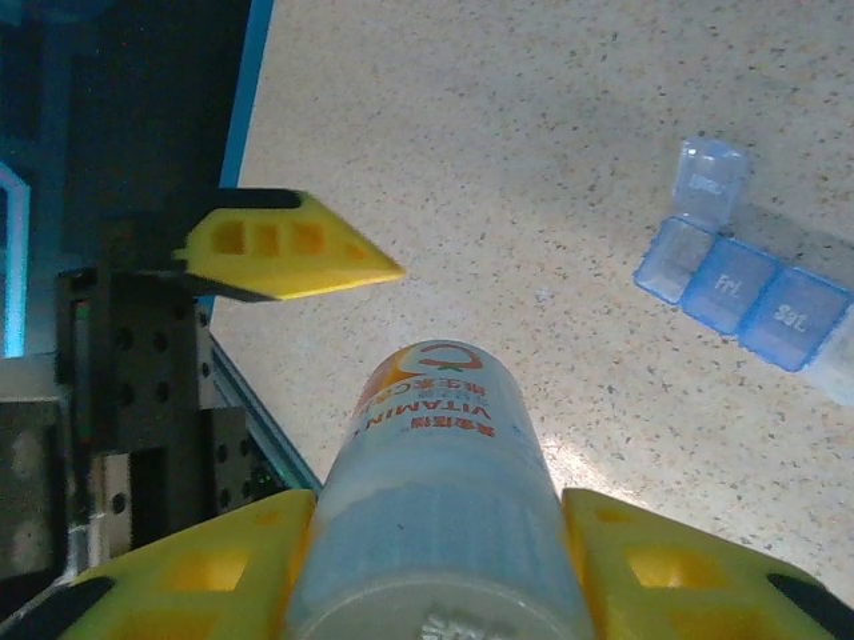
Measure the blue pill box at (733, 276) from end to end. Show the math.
Physical span ≈ 3.8 cm
Opposite edges: (705, 323), (751, 248)
Apparent span = √((751 - 705)² + (323 - 248)²) = 88 px
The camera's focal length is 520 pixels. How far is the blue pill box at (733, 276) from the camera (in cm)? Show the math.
Distance from the camera = focal length × physical span / apparent span = 520 × 3.8 / 88 = 22.5 cm
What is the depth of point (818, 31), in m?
0.227
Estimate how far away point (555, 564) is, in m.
0.067
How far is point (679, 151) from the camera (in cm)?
27.0
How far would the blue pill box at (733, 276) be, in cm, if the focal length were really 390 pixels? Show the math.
Distance from the camera = focal length × physical span / apparent span = 390 × 3.8 / 88 = 16.8 cm
